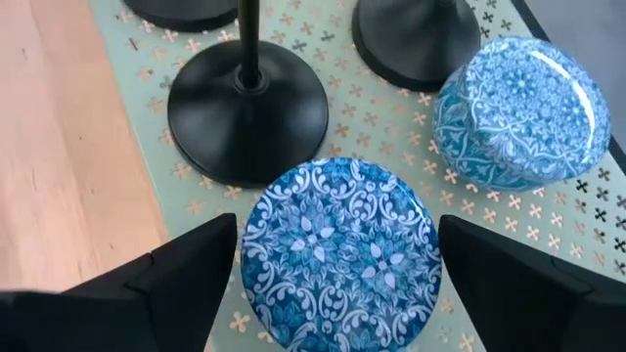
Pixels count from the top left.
Question: How far away is the blue patterned tin near 338,243 from the hand's fingertips? Reply in plain English.
Answer: The fingertips are 0.8 inches from the blue patterned tin near 338,243.

